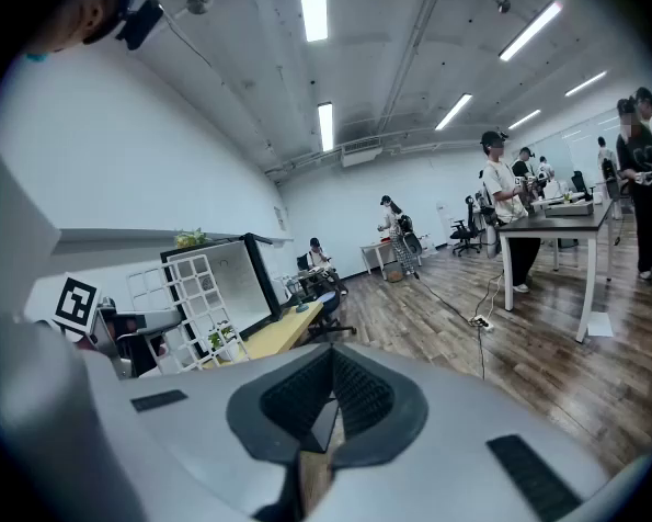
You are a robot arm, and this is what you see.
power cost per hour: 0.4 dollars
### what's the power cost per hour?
0.4 dollars

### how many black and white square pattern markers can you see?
just one

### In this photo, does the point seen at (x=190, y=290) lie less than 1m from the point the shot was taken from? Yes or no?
yes

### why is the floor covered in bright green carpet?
it isn't green carpet, the floor has a brown wood-plank look.

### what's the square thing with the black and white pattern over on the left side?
it's a printed square marker, like the kind cameras use for tracking.

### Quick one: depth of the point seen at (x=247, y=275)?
about 0.86m

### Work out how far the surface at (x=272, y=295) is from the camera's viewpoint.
about 0.83m

